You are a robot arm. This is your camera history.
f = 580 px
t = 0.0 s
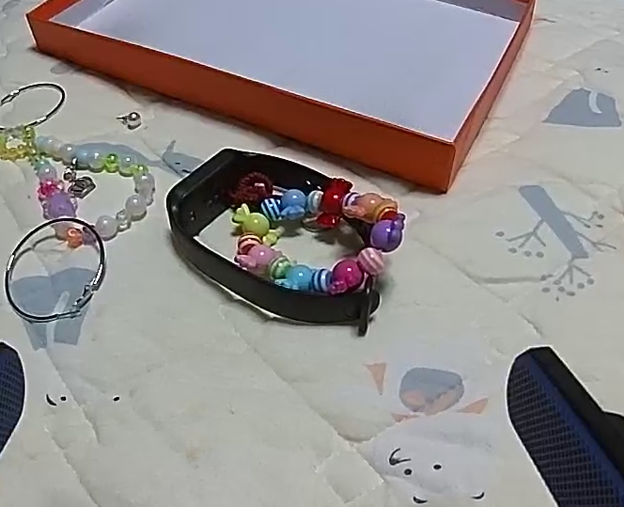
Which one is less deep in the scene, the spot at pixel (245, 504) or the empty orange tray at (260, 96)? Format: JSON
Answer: {"result": "spot at pixel (245, 504)"}
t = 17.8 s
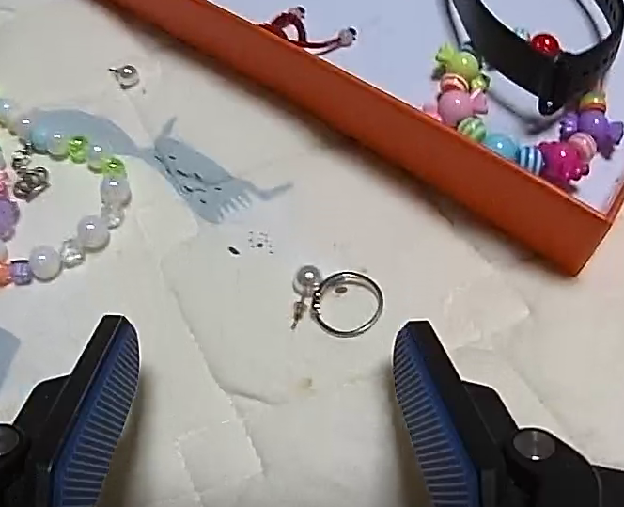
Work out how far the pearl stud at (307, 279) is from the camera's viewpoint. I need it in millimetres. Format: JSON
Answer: {"result_mm": 157}
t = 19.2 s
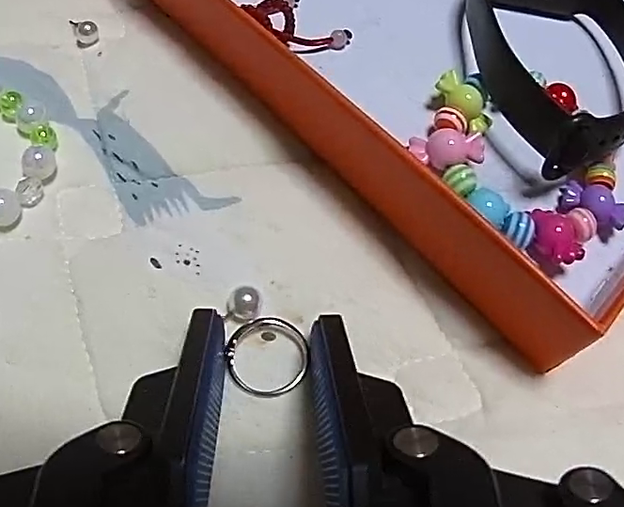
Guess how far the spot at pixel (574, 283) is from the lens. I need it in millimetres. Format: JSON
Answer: {"result_mm": 143}
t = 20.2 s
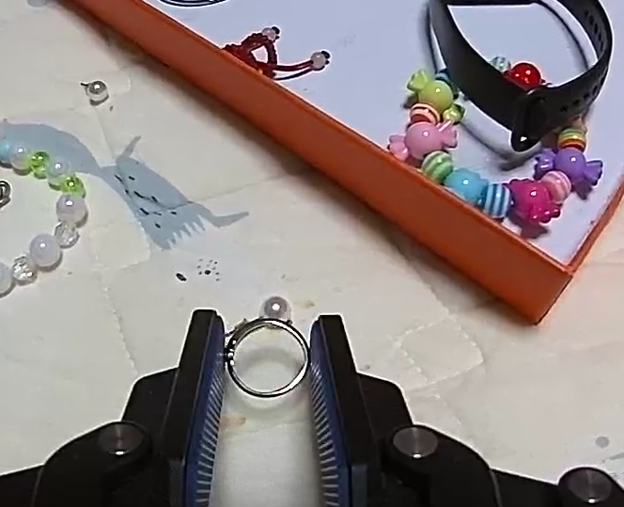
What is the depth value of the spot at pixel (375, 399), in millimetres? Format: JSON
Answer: {"result_mm": 99}
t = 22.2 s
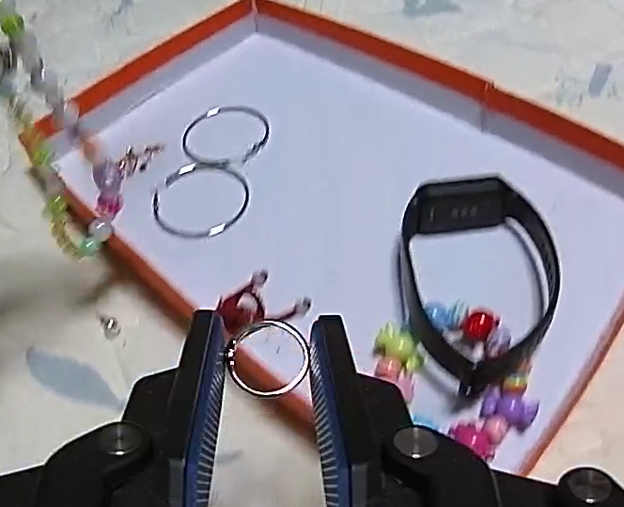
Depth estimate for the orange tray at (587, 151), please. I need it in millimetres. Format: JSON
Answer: {"result_mm": 263}
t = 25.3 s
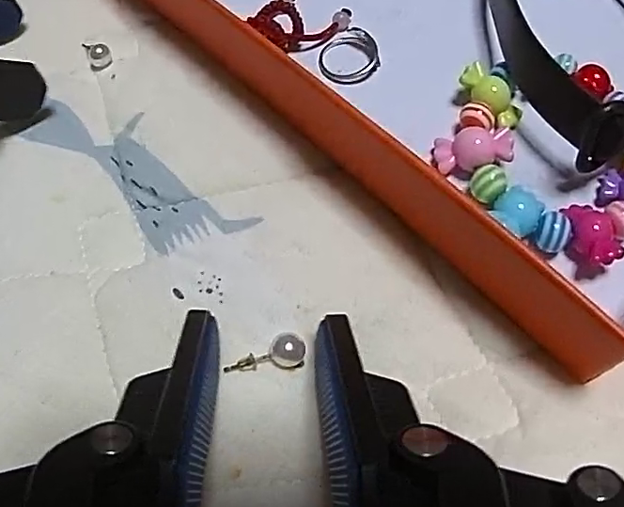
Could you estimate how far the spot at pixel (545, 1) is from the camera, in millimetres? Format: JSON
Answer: {"result_mm": 176}
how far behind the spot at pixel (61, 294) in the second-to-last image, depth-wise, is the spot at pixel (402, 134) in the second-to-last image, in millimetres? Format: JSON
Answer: {"result_mm": 51}
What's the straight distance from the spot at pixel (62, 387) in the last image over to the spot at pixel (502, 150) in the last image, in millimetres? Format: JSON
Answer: {"result_mm": 121}
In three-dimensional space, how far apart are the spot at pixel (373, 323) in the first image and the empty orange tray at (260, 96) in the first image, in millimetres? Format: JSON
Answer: {"result_mm": 128}
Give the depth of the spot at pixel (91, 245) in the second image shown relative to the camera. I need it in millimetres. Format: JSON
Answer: {"result_mm": 164}
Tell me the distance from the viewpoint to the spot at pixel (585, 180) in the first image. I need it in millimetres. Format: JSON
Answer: {"result_mm": 253}
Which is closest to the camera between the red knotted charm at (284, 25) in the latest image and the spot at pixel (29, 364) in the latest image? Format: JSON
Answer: {"result": "spot at pixel (29, 364) in the latest image"}
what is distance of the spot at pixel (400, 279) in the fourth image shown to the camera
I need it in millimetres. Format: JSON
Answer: {"result_mm": 155}
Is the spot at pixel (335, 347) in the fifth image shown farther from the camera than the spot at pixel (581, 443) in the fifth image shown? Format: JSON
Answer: {"result": false}
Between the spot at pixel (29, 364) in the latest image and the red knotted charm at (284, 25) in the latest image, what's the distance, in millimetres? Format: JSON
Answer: {"result_mm": 126}
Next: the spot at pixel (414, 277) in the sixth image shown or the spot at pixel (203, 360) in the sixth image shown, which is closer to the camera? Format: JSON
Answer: {"result": "spot at pixel (203, 360) in the sixth image shown"}
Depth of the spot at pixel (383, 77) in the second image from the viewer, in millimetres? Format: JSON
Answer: {"result_mm": 193}
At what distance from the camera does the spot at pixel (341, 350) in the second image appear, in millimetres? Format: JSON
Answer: {"result_mm": 145}
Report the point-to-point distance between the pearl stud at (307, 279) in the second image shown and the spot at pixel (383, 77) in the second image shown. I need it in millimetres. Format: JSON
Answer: {"result_mm": 81}
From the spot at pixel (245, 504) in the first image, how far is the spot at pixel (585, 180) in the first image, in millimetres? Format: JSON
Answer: {"result_mm": 205}
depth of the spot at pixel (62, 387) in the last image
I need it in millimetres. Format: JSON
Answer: {"result_mm": 123}
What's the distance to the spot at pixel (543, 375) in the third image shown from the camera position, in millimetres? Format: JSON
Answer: {"result_mm": 129}
